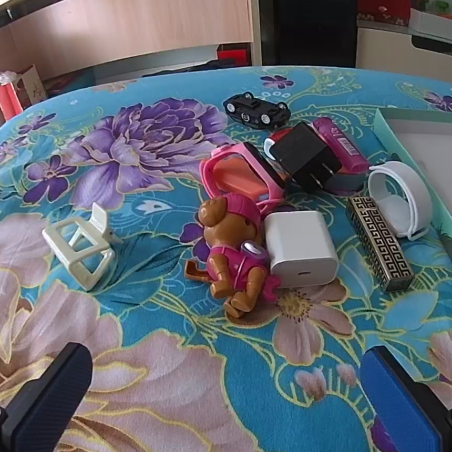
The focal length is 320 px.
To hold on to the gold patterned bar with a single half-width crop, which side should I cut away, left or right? left
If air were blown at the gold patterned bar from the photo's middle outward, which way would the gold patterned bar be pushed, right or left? right
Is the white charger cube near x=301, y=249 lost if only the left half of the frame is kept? yes
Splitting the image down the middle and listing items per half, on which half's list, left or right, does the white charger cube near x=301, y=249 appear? right
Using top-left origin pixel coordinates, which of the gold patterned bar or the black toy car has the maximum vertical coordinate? the gold patterned bar
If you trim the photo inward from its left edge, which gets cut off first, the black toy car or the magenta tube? the black toy car
